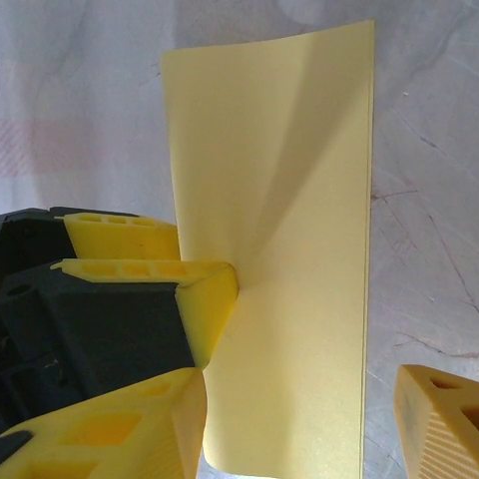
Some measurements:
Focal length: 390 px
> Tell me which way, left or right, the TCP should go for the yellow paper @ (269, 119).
Left
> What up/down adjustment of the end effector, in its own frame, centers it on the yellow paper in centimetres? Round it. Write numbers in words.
Up by five centimetres
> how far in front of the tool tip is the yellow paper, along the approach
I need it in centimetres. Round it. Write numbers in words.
Eight centimetres
